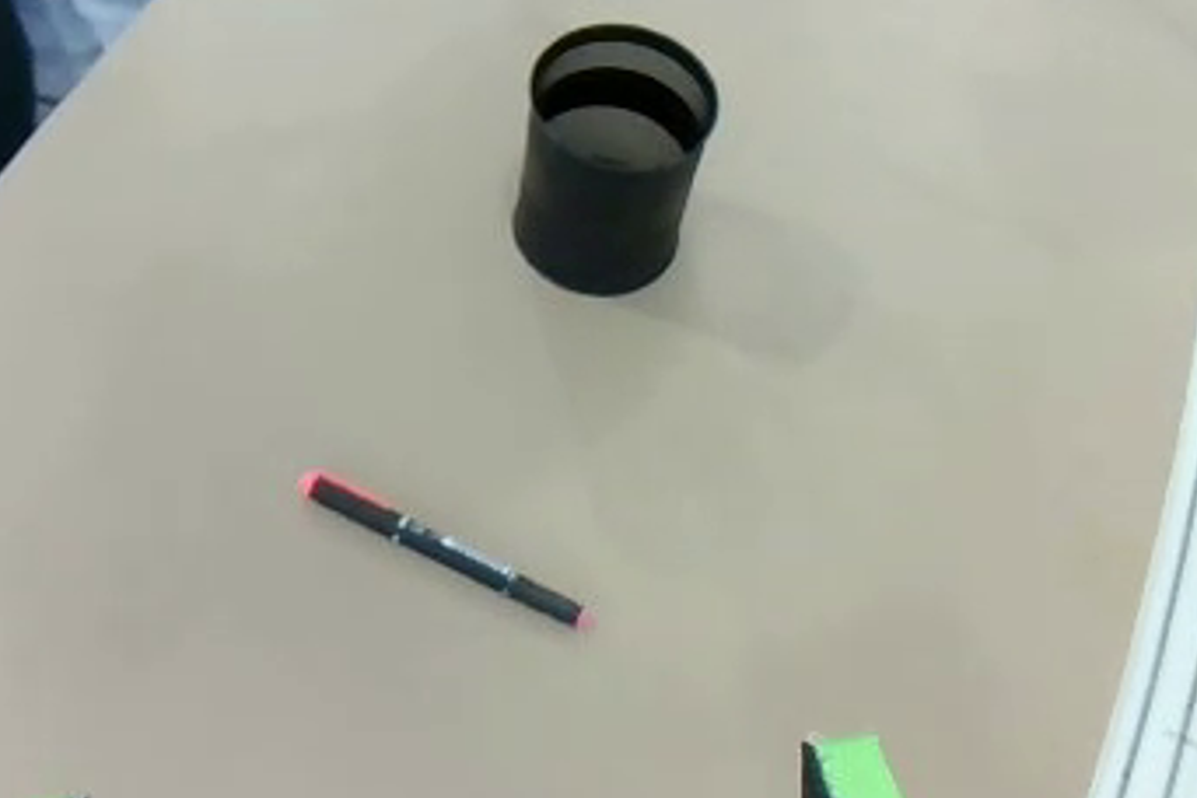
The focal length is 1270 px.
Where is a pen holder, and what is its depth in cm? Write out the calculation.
Pixel: (621, 92)
Edges: (567, 285), (643, 30)
Size in the image = √((643 − 567)² + (285 − 30)²) = 266 px
Real size ≈ 12.5 cm
Depth = focal length × real size / size in the image = 1270 × 12.5 / 266 = 59.7 cm
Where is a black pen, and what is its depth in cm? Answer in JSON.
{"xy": [316, 484], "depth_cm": 54.8}
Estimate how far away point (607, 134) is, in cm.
57.4
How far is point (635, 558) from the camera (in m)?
0.546
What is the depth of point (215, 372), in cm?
57.9
